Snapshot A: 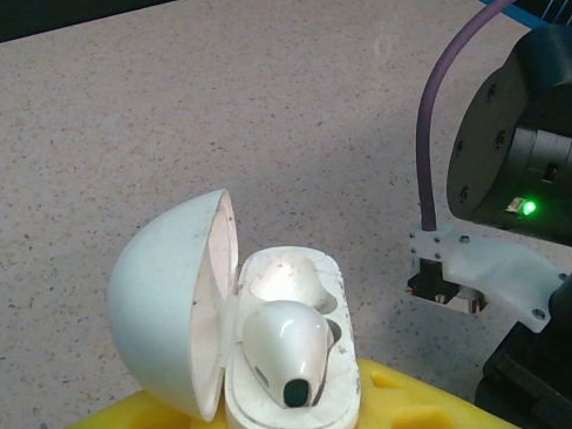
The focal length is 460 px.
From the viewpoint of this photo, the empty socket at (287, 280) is 8.6 cm away.
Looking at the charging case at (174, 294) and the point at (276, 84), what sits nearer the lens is the charging case at (174, 294).
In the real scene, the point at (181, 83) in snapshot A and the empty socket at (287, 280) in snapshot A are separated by 42.5 cm, point to point.
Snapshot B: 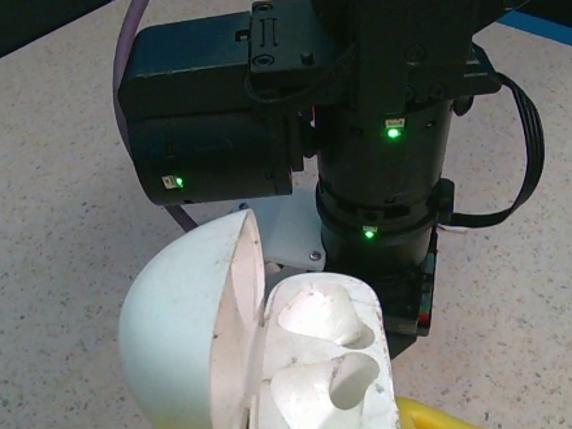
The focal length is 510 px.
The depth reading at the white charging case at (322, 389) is 6.9 cm.
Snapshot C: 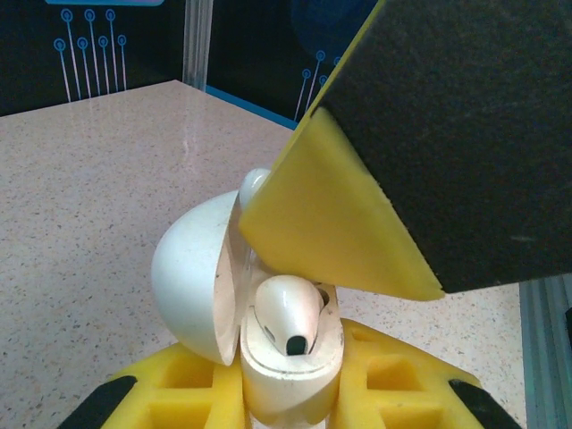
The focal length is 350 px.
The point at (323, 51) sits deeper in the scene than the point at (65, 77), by 8.6 cm.
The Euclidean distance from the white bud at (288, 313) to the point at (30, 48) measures 60.8 cm.
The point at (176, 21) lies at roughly 67.8 cm from the camera.
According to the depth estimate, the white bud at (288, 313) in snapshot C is 6.3 cm from the camera.
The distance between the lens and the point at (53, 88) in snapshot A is 44.5 cm.
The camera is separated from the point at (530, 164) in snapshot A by 14.3 cm.
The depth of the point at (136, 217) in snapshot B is 42.3 cm.
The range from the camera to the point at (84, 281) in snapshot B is 38.2 cm.
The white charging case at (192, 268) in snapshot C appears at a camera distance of 6.1 cm.
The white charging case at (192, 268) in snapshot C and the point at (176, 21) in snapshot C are 75.7 cm apart.
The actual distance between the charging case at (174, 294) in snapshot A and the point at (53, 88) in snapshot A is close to 45.8 cm.
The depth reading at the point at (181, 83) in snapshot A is 47.0 cm.
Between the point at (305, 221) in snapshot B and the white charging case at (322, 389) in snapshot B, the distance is 21.2 cm.
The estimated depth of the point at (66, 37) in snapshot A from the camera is 50.1 cm.
